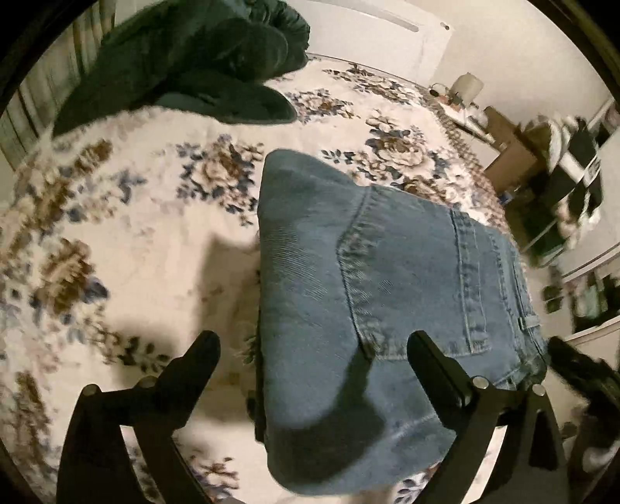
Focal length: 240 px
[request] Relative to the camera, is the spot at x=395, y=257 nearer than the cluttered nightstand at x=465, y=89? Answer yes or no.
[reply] Yes.
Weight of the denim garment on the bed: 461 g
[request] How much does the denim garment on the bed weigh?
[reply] The denim garment on the bed weighs 461 g.
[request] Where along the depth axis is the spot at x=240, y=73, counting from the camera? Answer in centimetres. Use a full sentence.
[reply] The spot at x=240, y=73 appears at a camera distance of 43.7 centimeters.
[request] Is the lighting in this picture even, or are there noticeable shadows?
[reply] The lighting is uneven, with noticeable dark shadows falling across the bed and the clothing on it.
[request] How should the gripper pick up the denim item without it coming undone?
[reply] Grip all layers together and lift slowly.
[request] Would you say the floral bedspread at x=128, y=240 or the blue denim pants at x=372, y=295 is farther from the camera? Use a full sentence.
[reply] When the floral bedspread at x=128, y=240 and the blue denim pants at x=372, y=295 are compared by camera distance, the farther is the floral bedspread.
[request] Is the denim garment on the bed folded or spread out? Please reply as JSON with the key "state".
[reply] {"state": "folded"}
